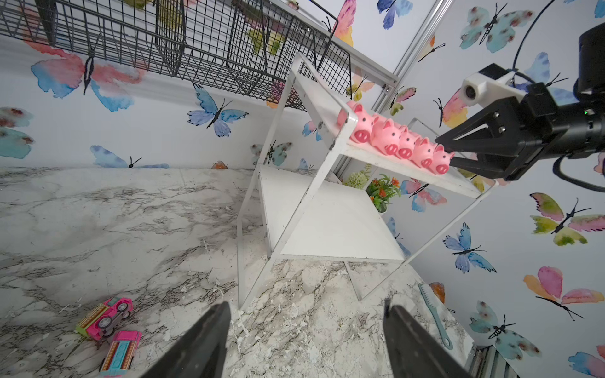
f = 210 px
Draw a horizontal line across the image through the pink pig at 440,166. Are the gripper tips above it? No.
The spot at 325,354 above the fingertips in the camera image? No.
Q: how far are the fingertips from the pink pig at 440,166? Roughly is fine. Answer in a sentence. I estimate 0.24 m.
